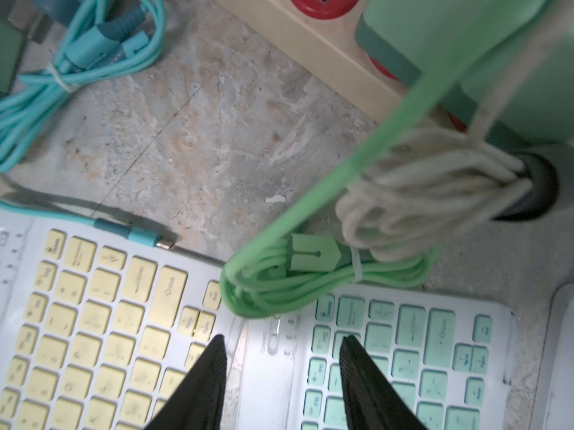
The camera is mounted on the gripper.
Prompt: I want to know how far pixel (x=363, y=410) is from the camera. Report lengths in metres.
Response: 0.071 metres

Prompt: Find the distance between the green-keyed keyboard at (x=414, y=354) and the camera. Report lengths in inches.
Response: 5.4 inches

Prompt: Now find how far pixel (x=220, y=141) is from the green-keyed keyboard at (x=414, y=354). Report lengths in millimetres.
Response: 155 millimetres

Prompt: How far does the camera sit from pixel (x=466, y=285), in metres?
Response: 0.143 metres

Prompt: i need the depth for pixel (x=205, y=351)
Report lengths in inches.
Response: 3.3 inches

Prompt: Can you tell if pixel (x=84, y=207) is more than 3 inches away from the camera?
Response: yes

